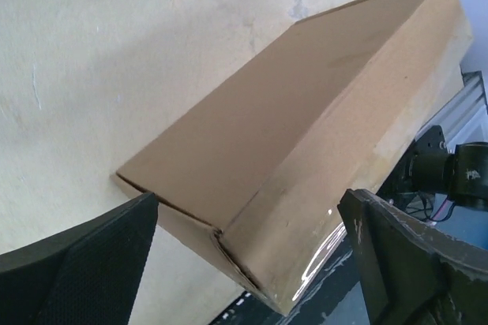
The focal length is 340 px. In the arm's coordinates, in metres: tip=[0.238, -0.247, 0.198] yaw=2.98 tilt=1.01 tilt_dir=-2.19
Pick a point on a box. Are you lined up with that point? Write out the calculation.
Box: pixel (300, 131)
Where the gripper would land if it went straight down: (234, 189)
Error right in the image ≈ 0.037 m
Error up in the image ≈ 0.029 m
Image right, in the arm's axes = (cos(yaw), sin(yaw)) = (cos(2.98), sin(2.98)) = (-0.987, 0.161)
Image up, in the arm's axes = (-sin(yaw), cos(yaw)) = (-0.161, -0.987)
Move = error right × image right + error up × image up = 0.037 × (-0.987, 0.161) + 0.029 × (-0.161, -0.987) = (-0.041, -0.023) m
Target = tip + move = (0.238, -0.247) + (-0.041, -0.023) = (0.197, -0.270) m
Distance to move = √((-0.041)² + (-0.023)²) = 0.047 m
Lined up (within 0.02 m)? 0.047 ≥ 0.02, so no
